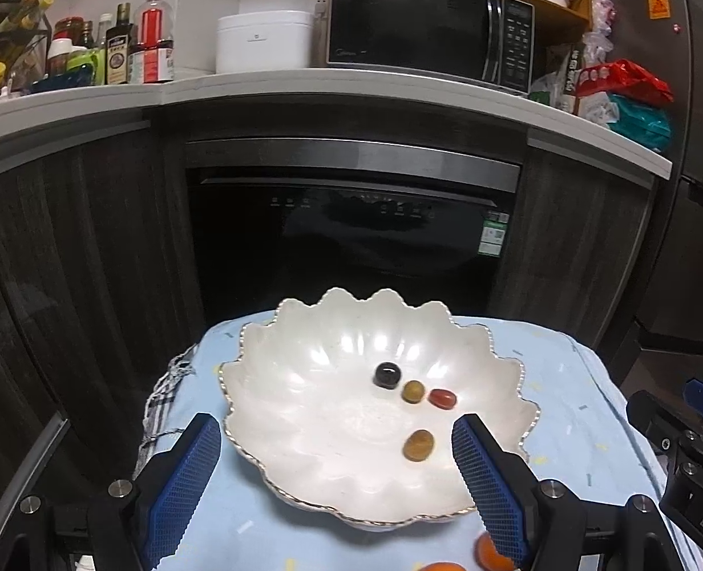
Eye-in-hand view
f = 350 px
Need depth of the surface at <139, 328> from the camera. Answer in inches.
20.8 in
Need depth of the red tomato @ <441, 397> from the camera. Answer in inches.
13.3 in
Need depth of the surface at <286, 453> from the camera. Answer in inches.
10.6 in
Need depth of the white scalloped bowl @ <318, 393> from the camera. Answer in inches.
13.6 in
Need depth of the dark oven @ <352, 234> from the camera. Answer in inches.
24.1 in
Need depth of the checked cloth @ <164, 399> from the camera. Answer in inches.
12.6 in
